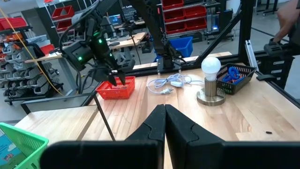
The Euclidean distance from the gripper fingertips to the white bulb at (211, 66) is 41.1 centimetres.
